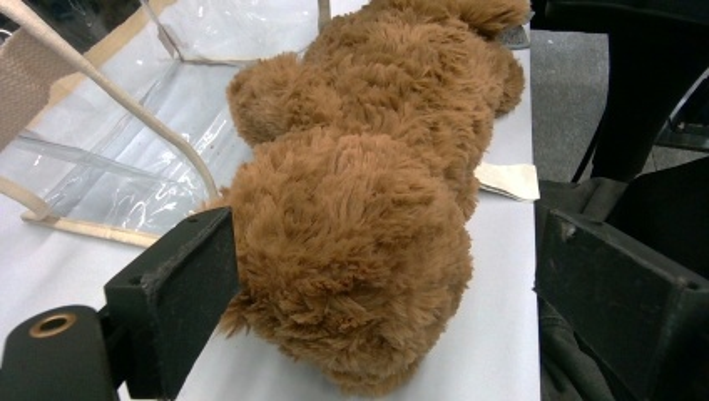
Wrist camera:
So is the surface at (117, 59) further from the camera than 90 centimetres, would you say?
Nope.
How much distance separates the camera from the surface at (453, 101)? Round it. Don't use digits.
Twenty centimetres.
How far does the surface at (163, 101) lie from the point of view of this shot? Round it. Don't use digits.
Thirty-nine centimetres.
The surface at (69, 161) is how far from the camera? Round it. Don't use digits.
Thirty-five centimetres.
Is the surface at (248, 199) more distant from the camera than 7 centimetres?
Yep.
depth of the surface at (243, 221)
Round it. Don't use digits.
Fifteen centimetres.
